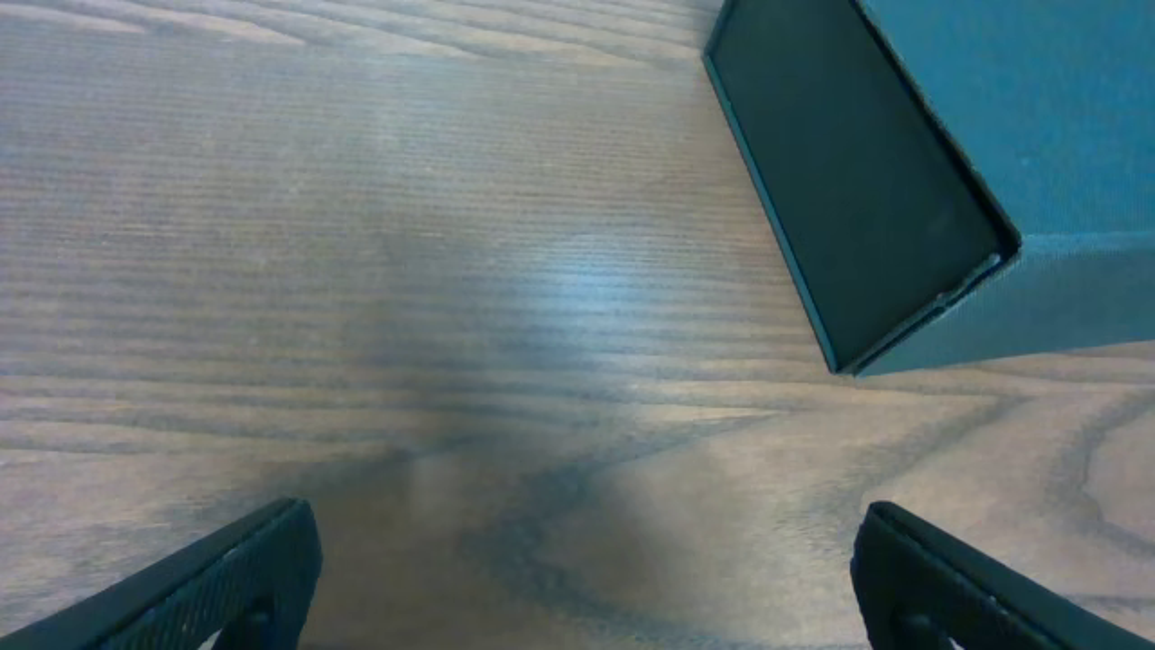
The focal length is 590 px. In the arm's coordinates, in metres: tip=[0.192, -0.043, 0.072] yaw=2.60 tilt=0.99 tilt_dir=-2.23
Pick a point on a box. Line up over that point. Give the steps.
Box: at (941, 118)
Going straight down, the gripper lands at: (522, 588)
Offset right in the picture ~ 0.105 m
Offset up in the picture ~ 0.118 m
Picture right, in the arm's axes = (cos(yaw), sin(yaw)) = (cos(2.60), sin(2.60)) = (-0.857, 0.516)
Picture up, in the arm's axes = (-sin(yaw), cos(yaw)) = (-0.516, -0.857)
Move = offset right * picture right + offset up * picture up = 0.105 * (-0.857, 0.516) + 0.118 * (-0.516, -0.857) = (-0.151, -0.047) m
Goal = tip + move = (0.192, -0.043) + (-0.151, -0.047) = (0.041, -0.090) m
Length of the move = sqrt((-0.151)**2 + (-0.047)**2) = 0.158 m
Already lined up (within 0.02 m)? 0.158 >= 0.02, so no
